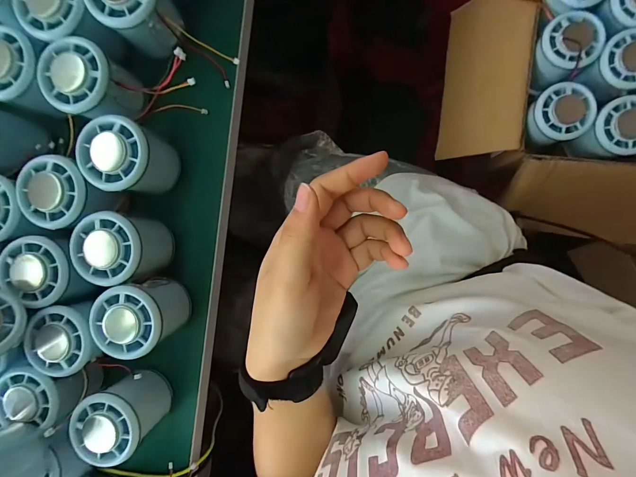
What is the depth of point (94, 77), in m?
0.240
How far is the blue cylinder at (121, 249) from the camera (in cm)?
26.7
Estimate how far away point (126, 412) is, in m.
0.244
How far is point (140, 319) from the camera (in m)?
0.240
